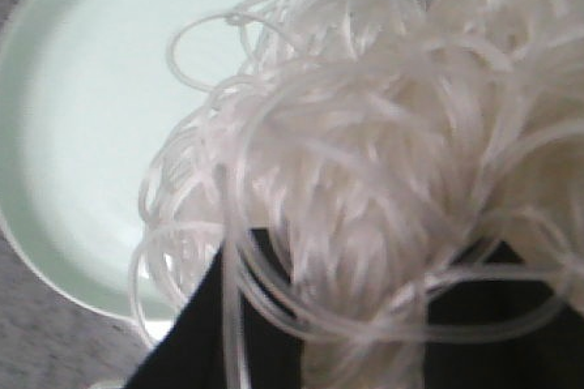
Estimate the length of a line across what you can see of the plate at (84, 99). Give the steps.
Physical size ≈ 9.6 cm
Edges: (5, 27), (178, 119)
Size in pixels = √((178 - 5)² + (119 - 27)²) = 196 px
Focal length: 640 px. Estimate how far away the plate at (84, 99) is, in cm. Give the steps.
Depth = focal length × physical size / size in pixels = 640 × 9.6 / 196 = 31.3 cm
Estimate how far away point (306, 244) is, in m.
0.096
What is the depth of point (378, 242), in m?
0.095
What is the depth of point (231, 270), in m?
0.087
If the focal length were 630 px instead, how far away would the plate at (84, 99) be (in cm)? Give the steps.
Depth = focal length × physical size / size in pixels = 630 × 9.6 / 196 = 30.9 cm
